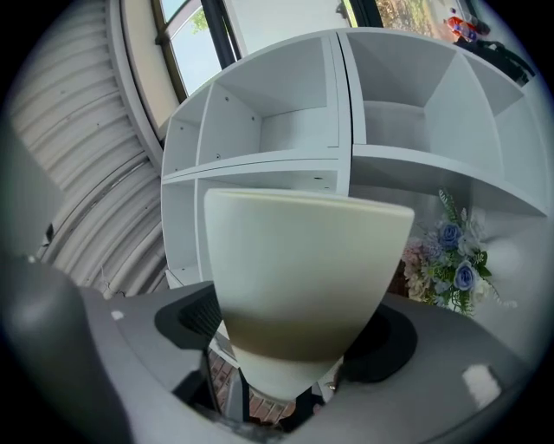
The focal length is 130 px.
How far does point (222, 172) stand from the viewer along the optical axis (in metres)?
0.23

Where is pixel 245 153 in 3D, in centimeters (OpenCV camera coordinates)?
(-10.8, -21.7, 39.1)

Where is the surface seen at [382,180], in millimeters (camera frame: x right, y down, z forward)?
(214, -82, 221)

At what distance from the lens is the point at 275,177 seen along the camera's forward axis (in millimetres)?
235

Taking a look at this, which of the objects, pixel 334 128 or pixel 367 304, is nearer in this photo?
pixel 367 304

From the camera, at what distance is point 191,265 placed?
0.55 meters

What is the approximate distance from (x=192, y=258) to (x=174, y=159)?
466 mm

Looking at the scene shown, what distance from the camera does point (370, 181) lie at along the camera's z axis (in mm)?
249

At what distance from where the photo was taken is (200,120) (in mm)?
412

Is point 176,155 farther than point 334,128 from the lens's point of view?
Yes

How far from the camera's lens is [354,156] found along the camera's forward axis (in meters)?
0.14

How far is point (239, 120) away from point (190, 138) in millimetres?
293

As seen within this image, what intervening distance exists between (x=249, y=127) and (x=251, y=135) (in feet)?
0.09

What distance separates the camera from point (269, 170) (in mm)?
188

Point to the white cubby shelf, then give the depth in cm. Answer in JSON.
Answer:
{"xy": [286, 121], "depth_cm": 39.0}

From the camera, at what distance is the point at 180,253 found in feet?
1.69

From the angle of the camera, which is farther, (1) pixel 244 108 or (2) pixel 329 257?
(1) pixel 244 108

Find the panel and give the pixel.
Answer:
[303, 269]

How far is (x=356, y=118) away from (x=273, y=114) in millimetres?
395
